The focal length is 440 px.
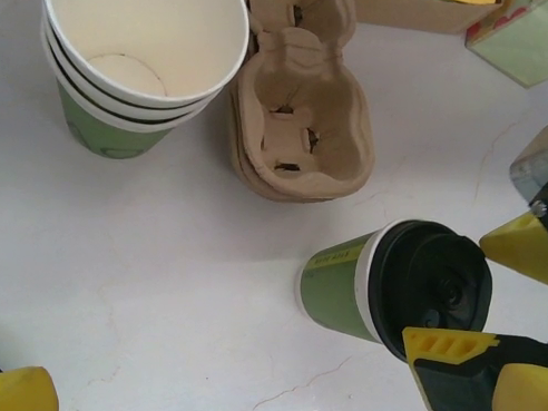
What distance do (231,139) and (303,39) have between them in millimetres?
92

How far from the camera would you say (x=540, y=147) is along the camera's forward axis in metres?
0.160

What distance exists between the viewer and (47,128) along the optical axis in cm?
29.4

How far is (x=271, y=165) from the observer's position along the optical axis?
337mm

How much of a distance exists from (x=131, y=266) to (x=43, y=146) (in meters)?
0.099

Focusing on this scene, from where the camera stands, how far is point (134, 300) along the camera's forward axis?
29.8cm

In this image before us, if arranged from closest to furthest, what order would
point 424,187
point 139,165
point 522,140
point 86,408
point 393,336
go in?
point 393,336, point 86,408, point 139,165, point 424,187, point 522,140

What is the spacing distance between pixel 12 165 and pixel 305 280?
8.59 inches

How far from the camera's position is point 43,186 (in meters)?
0.286

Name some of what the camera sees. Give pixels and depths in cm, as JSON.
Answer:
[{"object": "takeout coffee", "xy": [356, 287], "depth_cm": 26.4}, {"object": "pulp cup carrier", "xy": [299, 126], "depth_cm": 35.5}]

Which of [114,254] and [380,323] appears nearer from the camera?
[380,323]

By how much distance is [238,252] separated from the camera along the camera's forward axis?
1.116ft

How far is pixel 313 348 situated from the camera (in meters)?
0.354

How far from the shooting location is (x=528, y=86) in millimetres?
547

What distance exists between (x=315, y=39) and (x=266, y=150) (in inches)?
3.47

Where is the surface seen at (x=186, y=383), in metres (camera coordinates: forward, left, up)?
(0.304, 0.062, -0.126)

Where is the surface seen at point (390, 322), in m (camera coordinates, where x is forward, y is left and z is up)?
(0.249, -0.067, -0.067)

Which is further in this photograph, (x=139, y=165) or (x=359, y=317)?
(x=139, y=165)
